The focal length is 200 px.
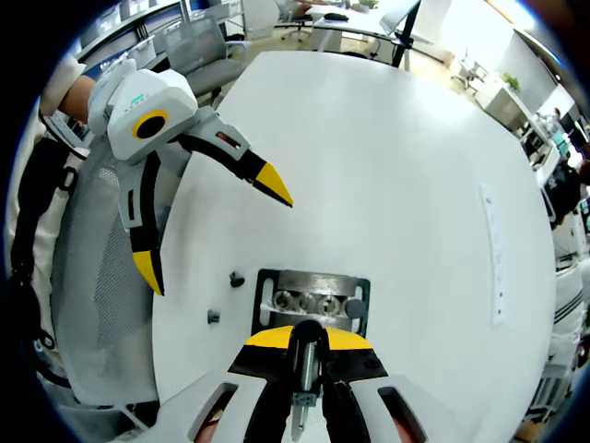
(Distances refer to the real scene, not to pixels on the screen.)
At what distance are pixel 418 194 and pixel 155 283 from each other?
369mm

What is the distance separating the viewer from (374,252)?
9.71 inches

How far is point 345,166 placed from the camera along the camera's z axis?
0.922ft

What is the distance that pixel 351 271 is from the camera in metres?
0.239

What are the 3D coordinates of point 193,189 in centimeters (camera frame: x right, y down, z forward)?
(-17.2, -7.0, 26.3)

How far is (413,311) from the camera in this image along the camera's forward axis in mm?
225

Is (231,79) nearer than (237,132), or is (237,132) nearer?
(237,132)

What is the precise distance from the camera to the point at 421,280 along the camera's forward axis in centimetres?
23.8

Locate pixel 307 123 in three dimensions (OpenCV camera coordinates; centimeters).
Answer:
(0.5, -19.6, 30.5)

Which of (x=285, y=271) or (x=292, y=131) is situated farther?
(x=292, y=131)

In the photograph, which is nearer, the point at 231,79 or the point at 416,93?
the point at 416,93

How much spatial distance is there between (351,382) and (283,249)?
19.8 cm

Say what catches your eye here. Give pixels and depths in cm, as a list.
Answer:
- stopper (308,329): 12.0 cm

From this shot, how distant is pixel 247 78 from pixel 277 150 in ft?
0.899

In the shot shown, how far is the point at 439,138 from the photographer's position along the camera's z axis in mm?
320

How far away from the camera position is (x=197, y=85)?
0.872 meters

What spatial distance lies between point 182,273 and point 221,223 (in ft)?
0.297

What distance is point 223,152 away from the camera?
15.4cm
